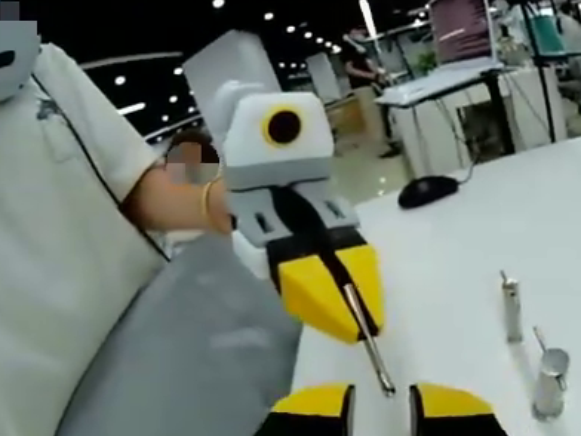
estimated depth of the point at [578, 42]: 1.767 m.
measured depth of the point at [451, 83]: 0.551 m.
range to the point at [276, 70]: 5.123 m.
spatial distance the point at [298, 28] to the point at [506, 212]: 5.927 m.
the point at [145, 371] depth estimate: 0.245 m.
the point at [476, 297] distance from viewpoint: 0.266 m.
